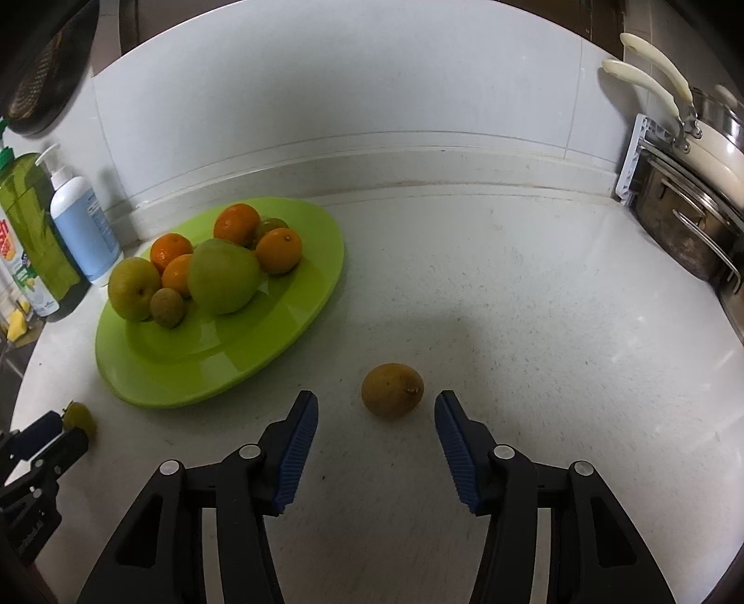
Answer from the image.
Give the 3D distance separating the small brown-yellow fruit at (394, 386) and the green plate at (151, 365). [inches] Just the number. 6.1
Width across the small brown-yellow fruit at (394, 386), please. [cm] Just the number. 2.7
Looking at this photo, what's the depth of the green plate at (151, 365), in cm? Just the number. 14.3
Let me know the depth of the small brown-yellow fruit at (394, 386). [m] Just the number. 0.122
